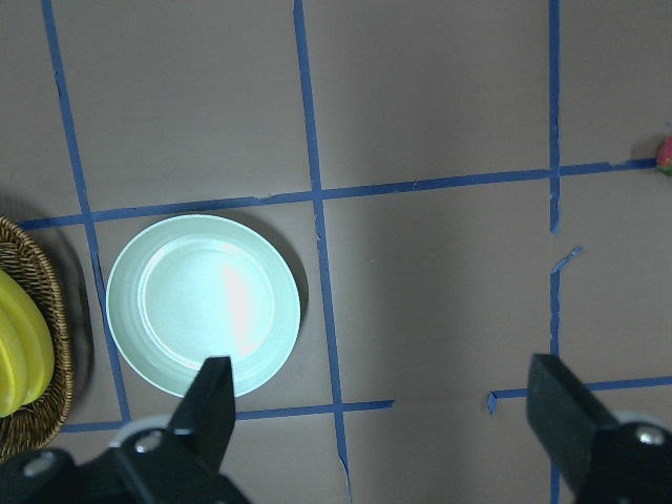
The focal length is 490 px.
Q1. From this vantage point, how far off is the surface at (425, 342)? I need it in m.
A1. About 0.527 m.

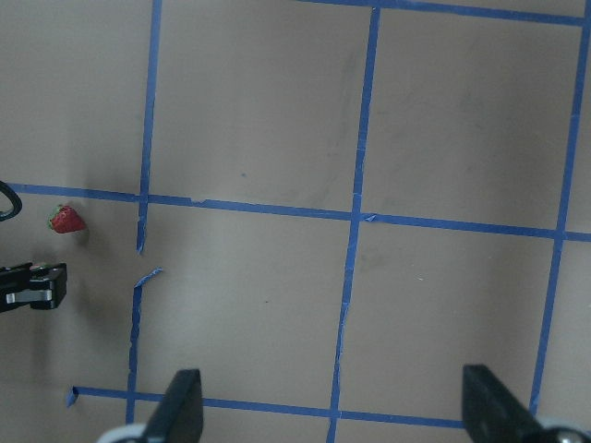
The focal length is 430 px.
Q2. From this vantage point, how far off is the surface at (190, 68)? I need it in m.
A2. About 0.477 m.

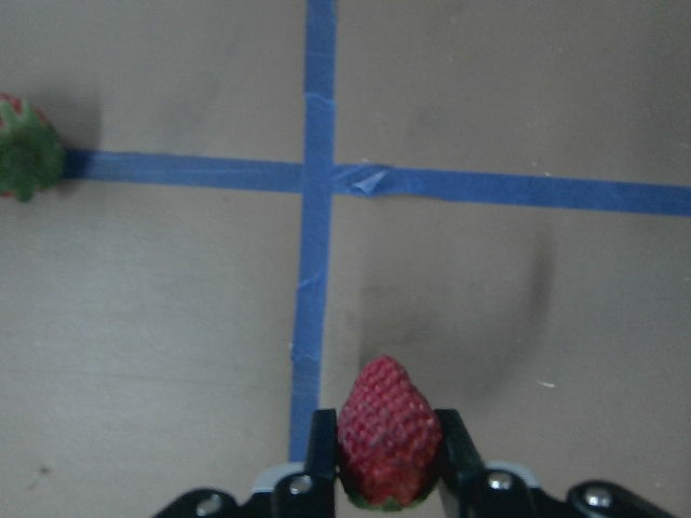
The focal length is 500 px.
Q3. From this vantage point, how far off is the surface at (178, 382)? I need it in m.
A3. About 0.176 m.

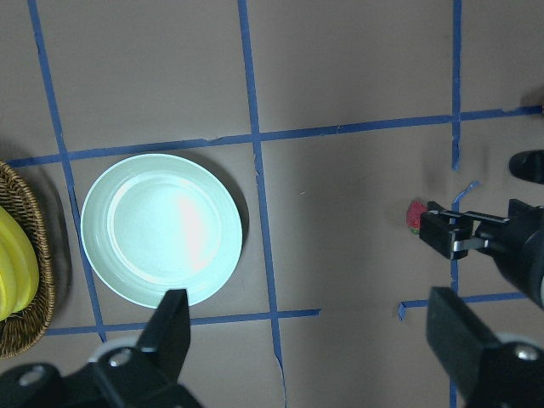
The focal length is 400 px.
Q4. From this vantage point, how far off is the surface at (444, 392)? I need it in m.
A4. About 0.553 m.

